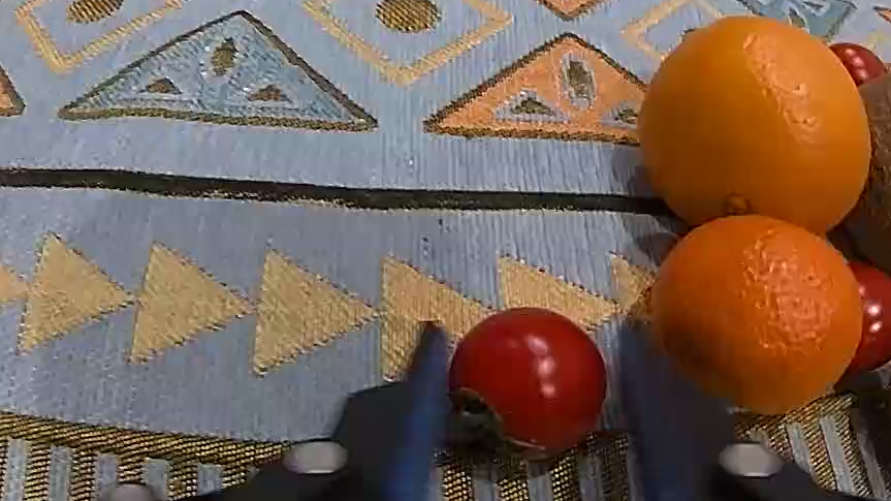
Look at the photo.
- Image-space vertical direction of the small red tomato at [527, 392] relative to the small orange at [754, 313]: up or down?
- Down
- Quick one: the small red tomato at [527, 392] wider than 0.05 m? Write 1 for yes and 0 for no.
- 0
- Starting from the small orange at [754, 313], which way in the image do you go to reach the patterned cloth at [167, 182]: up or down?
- Up
